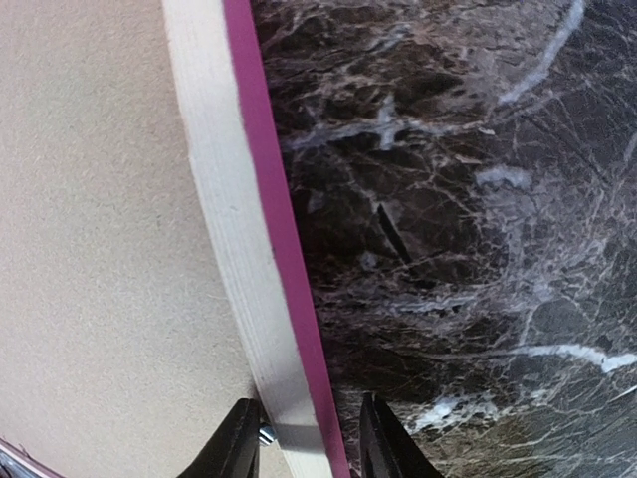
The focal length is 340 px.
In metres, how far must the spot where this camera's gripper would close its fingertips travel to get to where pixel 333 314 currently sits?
0.032

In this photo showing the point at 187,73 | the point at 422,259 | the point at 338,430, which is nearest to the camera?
the point at 187,73

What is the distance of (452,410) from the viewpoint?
9.7cm

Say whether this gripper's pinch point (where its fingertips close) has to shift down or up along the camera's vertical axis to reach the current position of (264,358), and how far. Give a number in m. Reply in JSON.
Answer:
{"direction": "up", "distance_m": 0.023}

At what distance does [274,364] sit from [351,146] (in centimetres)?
5.6

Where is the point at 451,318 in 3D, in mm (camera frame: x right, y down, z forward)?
(39, 22, 87)

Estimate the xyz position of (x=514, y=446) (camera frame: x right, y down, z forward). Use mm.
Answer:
(78, 79, 97)

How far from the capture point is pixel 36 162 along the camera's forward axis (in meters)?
0.090

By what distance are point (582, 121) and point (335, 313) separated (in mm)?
86

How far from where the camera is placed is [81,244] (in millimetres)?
95

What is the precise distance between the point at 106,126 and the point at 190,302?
0.185 feet

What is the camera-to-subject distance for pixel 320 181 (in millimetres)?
84

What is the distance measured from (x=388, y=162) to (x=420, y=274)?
1.18 inches

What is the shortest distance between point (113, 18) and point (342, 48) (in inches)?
2.56

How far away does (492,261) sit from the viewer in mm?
80

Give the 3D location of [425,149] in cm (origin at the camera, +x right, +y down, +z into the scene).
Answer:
(2.8, -2.1, 7.6)

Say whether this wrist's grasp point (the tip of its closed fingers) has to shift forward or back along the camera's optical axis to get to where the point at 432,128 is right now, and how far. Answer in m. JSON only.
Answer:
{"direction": "back", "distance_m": 0.019}

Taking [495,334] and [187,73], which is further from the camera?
[495,334]

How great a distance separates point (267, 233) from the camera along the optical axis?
69 mm

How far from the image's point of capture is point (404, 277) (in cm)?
8.7

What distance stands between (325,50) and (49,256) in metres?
0.116

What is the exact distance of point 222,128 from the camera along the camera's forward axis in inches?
2.50

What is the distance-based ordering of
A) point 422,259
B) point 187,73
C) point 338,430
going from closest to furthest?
point 187,73 < point 422,259 < point 338,430

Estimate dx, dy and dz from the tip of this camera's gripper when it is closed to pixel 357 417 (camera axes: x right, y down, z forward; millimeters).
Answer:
(16, 9, 12)

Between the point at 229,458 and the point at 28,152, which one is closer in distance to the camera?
the point at 229,458

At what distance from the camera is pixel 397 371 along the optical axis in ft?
0.316
